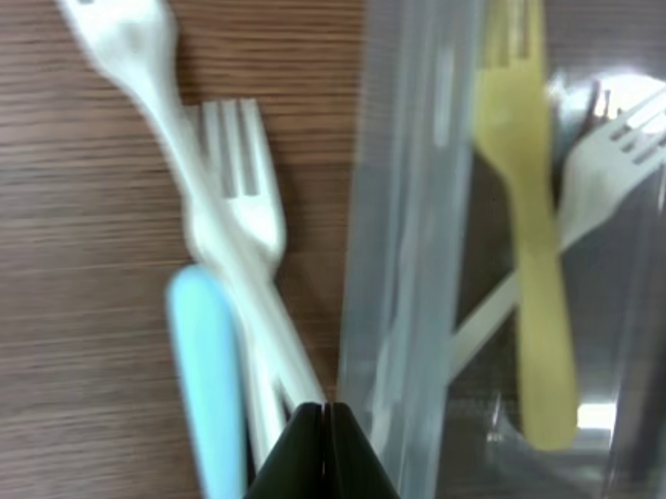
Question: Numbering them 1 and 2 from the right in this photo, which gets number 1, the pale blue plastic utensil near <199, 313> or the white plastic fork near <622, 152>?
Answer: the white plastic fork

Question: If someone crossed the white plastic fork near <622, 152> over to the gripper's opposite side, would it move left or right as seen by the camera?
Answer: left

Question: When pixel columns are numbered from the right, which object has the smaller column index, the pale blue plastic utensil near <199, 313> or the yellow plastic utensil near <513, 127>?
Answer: the yellow plastic utensil

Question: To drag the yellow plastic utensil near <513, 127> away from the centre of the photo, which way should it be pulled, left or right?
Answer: right

